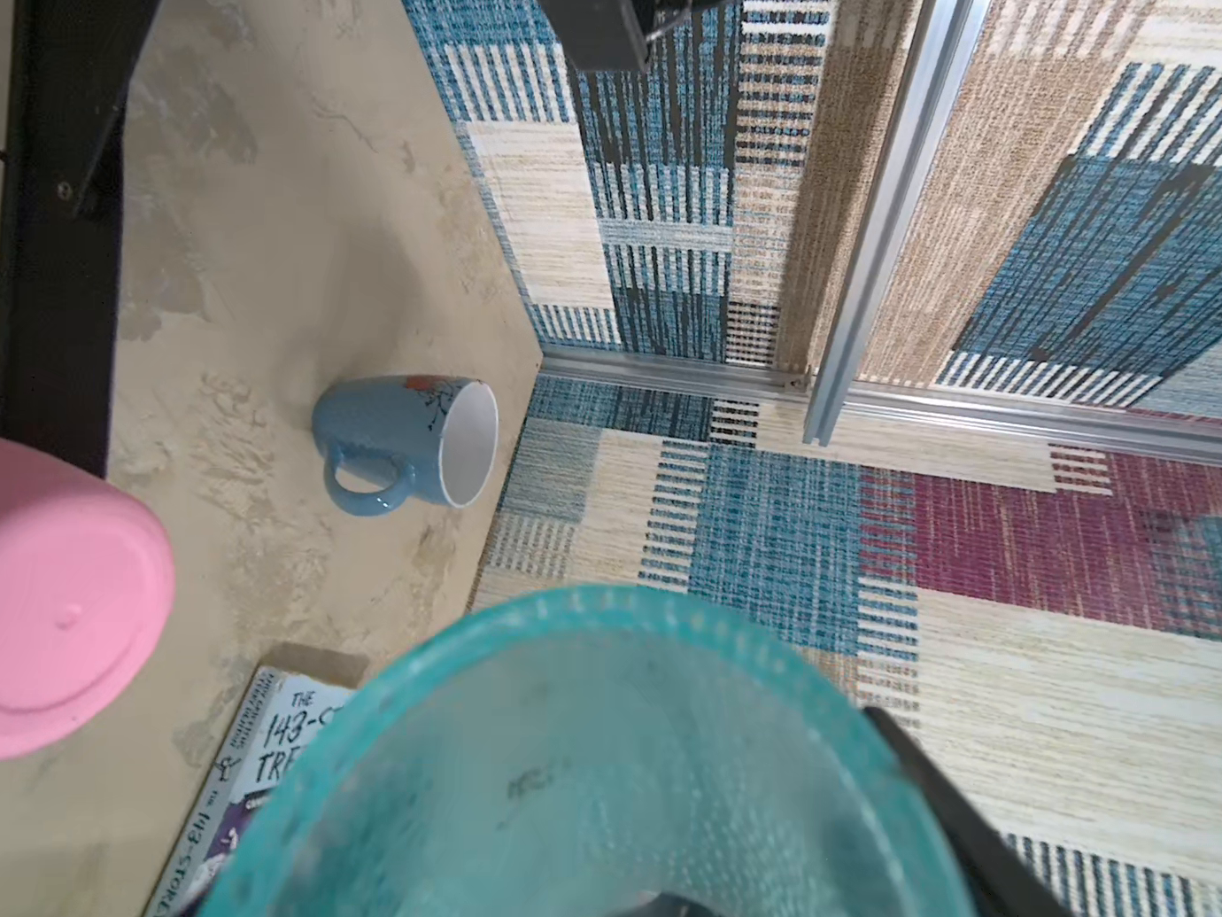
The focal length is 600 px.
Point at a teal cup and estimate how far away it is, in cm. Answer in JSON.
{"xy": [405, 432], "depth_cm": 36.9}
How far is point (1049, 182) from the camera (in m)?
0.471
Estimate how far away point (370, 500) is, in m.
0.345
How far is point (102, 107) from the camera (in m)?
0.200
